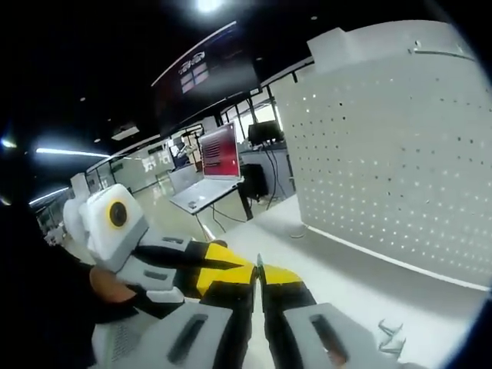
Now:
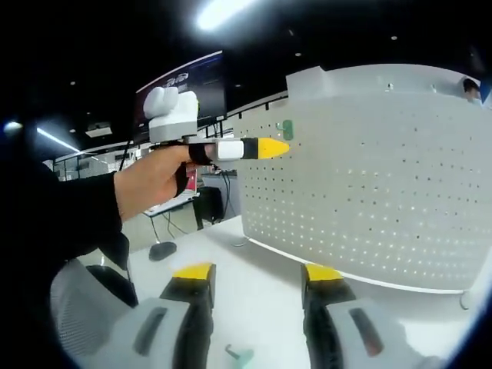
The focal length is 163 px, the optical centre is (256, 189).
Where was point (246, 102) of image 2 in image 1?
[274, 72]
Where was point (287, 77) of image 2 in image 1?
[309, 42]
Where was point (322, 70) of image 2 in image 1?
[343, 31]
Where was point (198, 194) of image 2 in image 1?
[243, 178]
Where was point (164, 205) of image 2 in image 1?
[207, 198]
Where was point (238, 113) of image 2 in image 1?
[267, 85]
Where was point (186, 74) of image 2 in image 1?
[202, 53]
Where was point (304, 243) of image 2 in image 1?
[374, 233]
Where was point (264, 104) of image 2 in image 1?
[290, 73]
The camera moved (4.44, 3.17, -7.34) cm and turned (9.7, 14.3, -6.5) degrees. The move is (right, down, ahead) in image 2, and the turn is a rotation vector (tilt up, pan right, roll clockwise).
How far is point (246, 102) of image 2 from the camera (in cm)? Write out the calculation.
Same point in image 1: (274, 72)
Lens distortion: too large to triangulate
Estimated depth ≈ 370.8 cm
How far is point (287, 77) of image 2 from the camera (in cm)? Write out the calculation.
Same point in image 1: (309, 42)
Lens distortion: too large to triangulate
Estimated depth ≈ 265.3 cm
